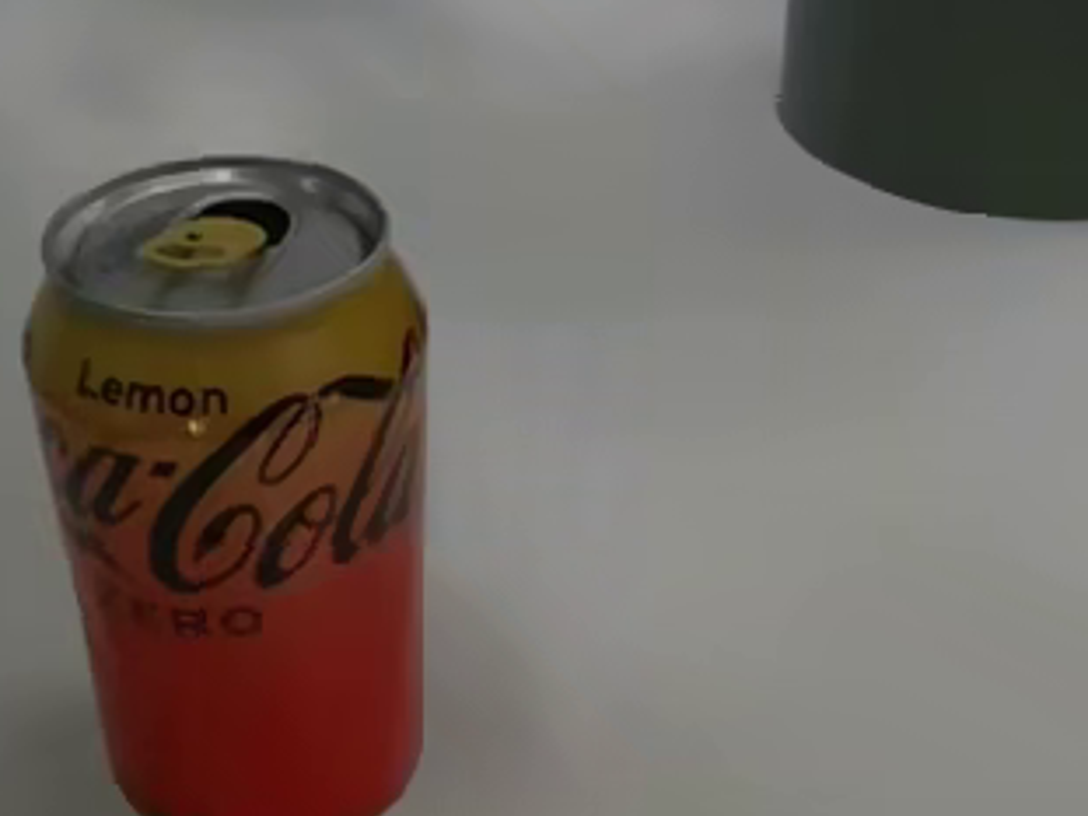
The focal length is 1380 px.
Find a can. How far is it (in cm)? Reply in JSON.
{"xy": [236, 502], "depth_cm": 20.7}
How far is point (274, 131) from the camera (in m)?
0.543
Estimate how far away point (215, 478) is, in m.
0.203
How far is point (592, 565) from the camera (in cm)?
33.6
